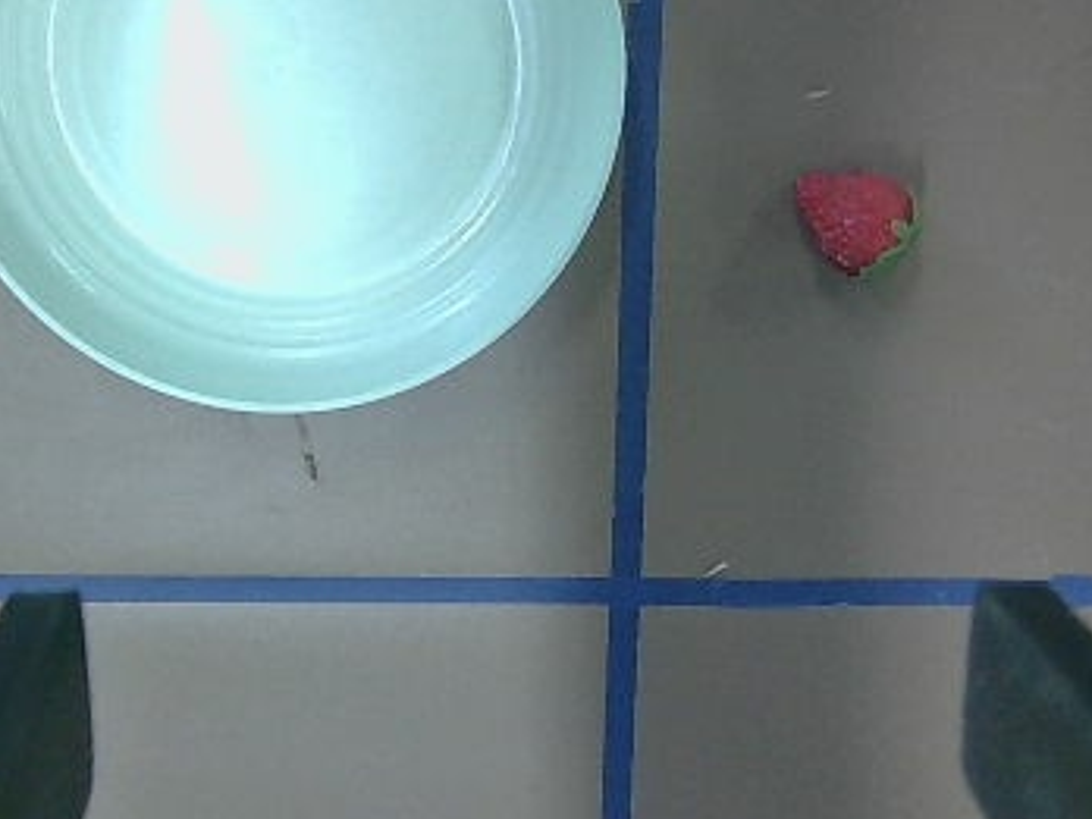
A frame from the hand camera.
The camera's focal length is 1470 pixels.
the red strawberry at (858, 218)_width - 3 centimeters
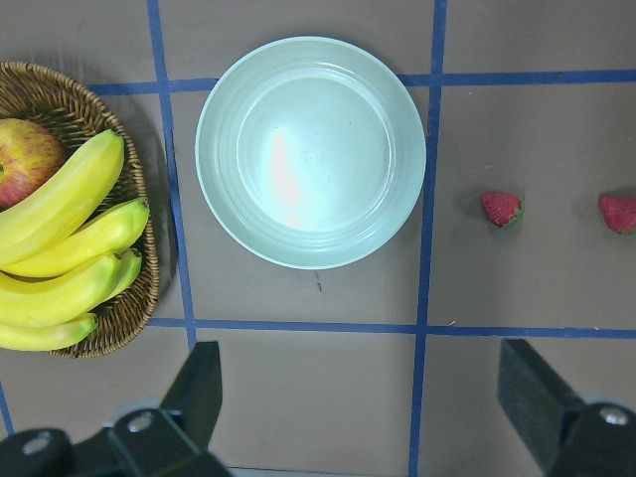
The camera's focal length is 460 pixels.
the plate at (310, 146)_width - 20 centimeters
